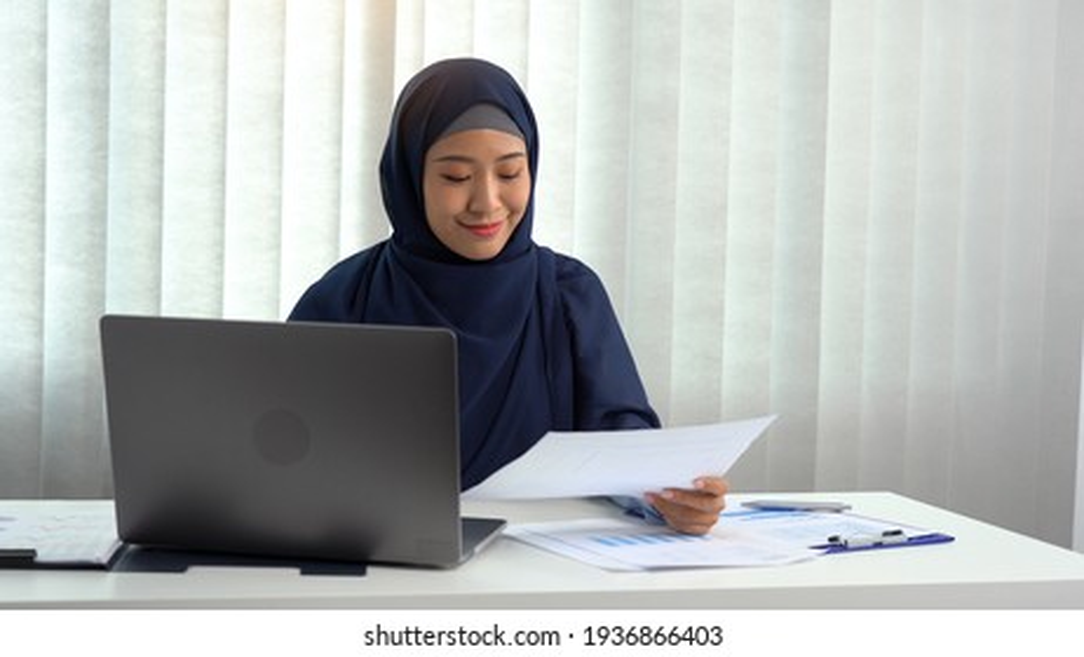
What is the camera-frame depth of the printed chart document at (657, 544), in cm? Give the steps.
Opposite edges: (525, 544), (797, 546)
True size parallel to the image plane ≈ 30.7 cm
Size in the image = √((797 − 525)² + (546 − 544)²) = 272 px
Focal length ≈ 2430 px
Depth = focal length × true size ÷ size in the image = 2430 × 30.7 ÷ 272 = 274.3 cm
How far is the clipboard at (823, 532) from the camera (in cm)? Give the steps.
Opposite edges: (721, 523), (953, 541)
True size parallel to the image plane ≈ 27.4 cm
Size in the image = √((953 − 721)² + (541 − 523)²) = 233 px
Depth = focal length × true size ÷ size in the image = 2430 × 27.4 ÷ 233 = 285.8 cm
